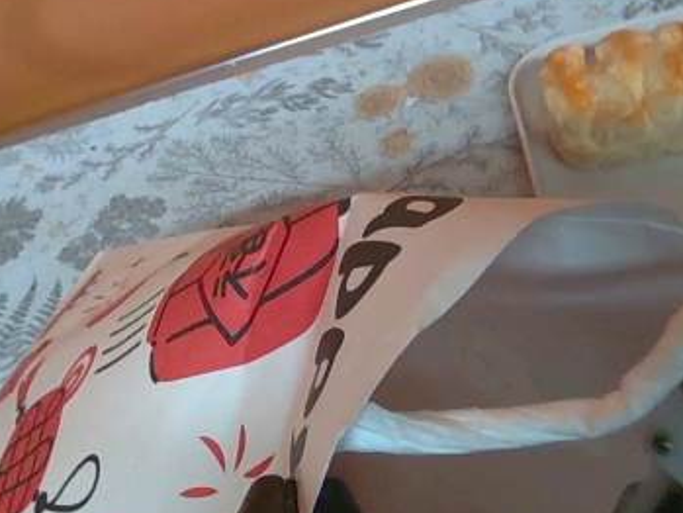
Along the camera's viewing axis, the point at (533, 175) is 39.8 centimeters out.
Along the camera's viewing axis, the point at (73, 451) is 16.5 centimeters out.
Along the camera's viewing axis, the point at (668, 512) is 10.9 centimeters out.
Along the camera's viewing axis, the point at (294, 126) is 47.7 centimeters out.
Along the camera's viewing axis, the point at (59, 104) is 58.1 centimeters out.
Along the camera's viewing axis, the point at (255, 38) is 55.5 centimeters out.
